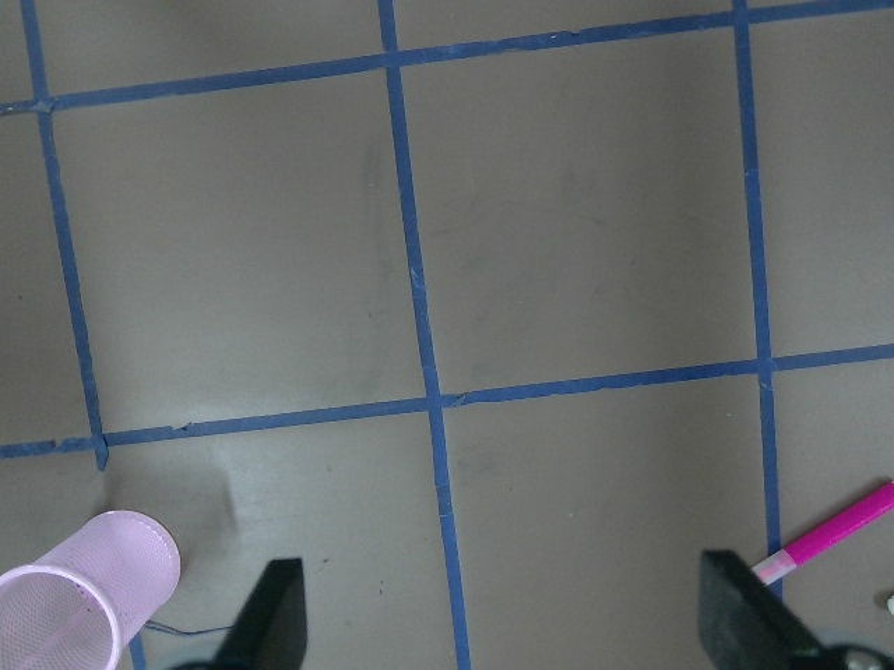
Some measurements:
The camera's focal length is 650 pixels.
[request] Gripper needs to go left or right to reach the pink pen at <824, 535>?
A: left
B: right
[reply] B
[request] Quick check: fingertips to the pink pen at <824, 535>, along the approach axis, how far?
A: 519 mm
B: 303 mm
[reply] B
